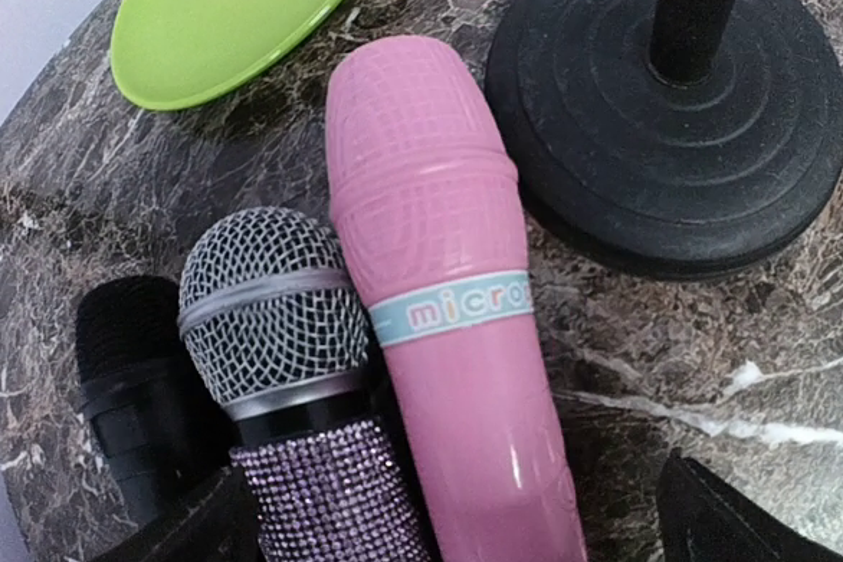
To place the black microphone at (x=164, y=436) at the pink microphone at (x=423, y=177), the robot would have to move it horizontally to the right in the image.
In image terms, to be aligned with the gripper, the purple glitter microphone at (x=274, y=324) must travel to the right.
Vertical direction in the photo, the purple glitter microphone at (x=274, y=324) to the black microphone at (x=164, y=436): down.
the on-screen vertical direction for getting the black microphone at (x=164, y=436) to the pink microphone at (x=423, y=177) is up
